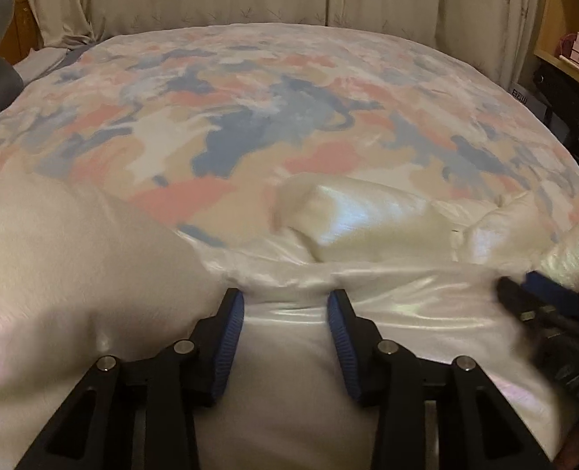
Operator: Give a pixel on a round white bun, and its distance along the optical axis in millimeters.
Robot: no round white bun in this image
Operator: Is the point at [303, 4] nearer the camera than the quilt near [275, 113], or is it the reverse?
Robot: the quilt near [275, 113]
